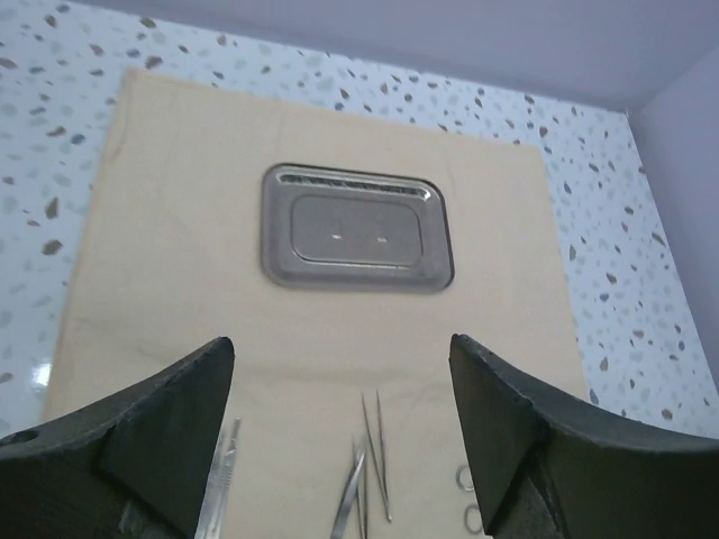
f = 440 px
| end effector tip to the thin silver instrument near (380,468) distance | 14.3 inches |
